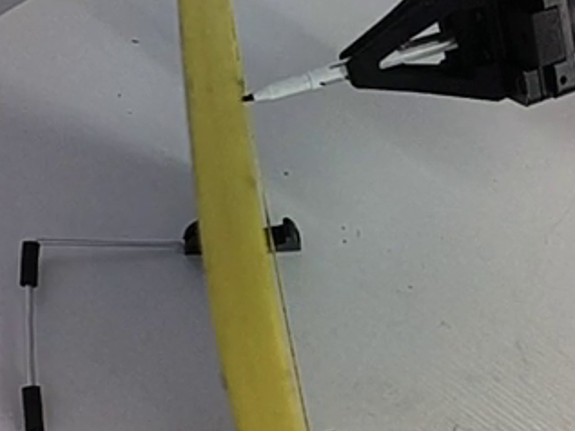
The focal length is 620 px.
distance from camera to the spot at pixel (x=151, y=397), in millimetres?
about 337mm

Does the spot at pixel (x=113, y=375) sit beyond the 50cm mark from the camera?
no

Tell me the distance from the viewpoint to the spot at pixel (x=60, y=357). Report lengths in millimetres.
about 335mm

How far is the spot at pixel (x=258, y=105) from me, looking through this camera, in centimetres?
about 45.9cm

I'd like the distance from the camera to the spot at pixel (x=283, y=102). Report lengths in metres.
about 0.468m

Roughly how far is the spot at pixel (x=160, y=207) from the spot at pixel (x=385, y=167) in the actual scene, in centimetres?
about 17.0cm

